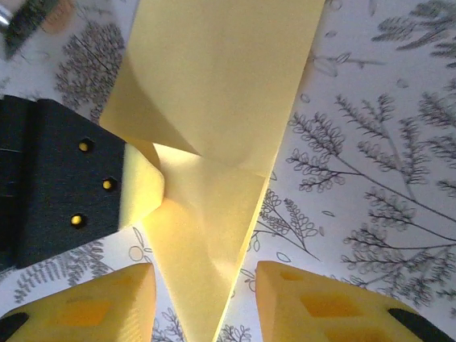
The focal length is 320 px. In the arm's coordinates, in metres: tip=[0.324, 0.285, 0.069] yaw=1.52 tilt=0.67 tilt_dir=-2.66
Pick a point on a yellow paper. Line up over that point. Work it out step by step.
Yellow paper: at (205, 87)
Where the gripper would land: (249, 249)
Error right in the picture ≈ -0.018 m
Error up in the picture ≈ 0.078 m
Picture right, in the arm's axes = (cos(yaw), sin(yaw)) = (cos(1.52), sin(1.52)) = (0.051, 0.999)
Picture up, in the arm's axes = (-sin(yaw), cos(yaw)) = (-0.999, 0.051)
Move = error right · picture right + error up · picture up = -0.018 · (0.051, 0.999) + 0.078 · (-0.999, 0.051) = (-0.079, -0.014) m
Target = tip + move = (0.324, 0.285) + (-0.079, -0.014) = (0.245, 0.271) m
Distance to move = √((-0.079)² + (-0.014)²) = 0.080 m
Lined up before moving (within 0.02 m)? 0.080 ≥ 0.02, so no
